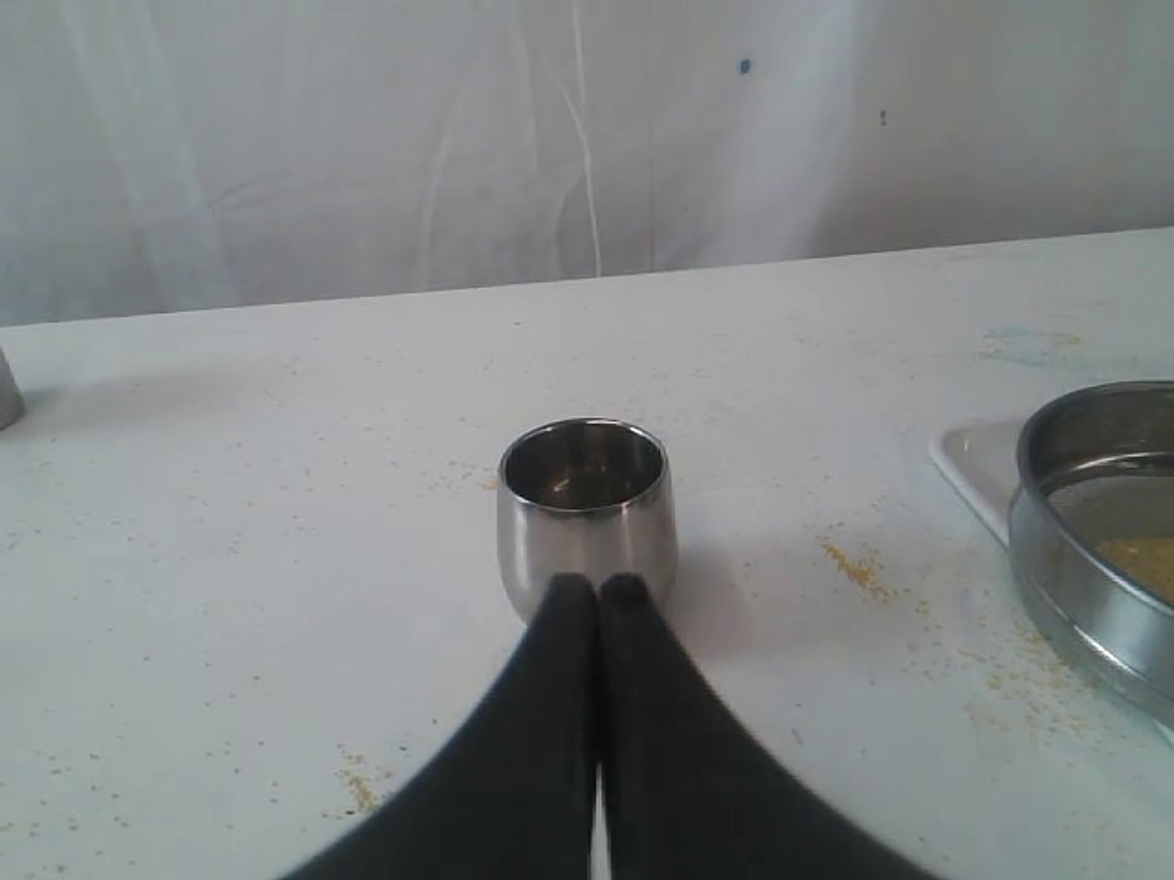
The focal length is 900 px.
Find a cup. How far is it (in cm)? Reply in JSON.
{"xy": [584, 486], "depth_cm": 38.7}
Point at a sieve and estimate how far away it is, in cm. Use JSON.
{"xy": [1094, 494], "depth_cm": 42.0}
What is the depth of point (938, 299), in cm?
64.7
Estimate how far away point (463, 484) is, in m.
0.478
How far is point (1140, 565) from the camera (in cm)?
38.5
